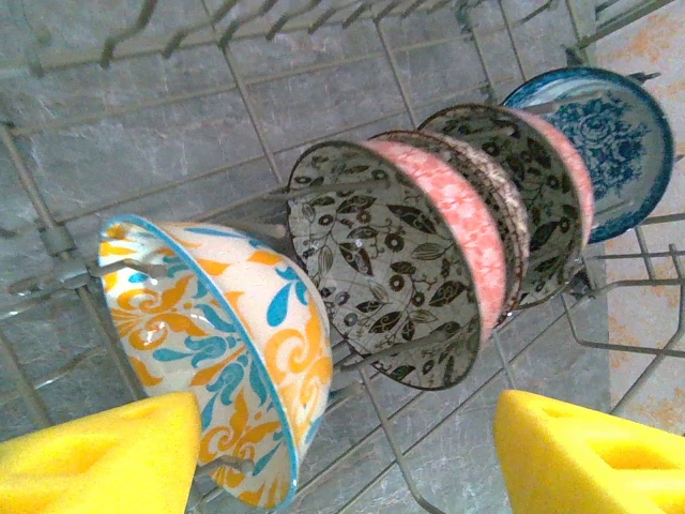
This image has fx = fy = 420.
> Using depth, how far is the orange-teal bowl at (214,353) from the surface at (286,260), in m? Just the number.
0.084
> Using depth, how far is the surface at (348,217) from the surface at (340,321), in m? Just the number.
0.057
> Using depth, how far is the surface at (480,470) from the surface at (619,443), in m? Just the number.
0.300
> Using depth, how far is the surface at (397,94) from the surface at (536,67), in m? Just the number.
0.191
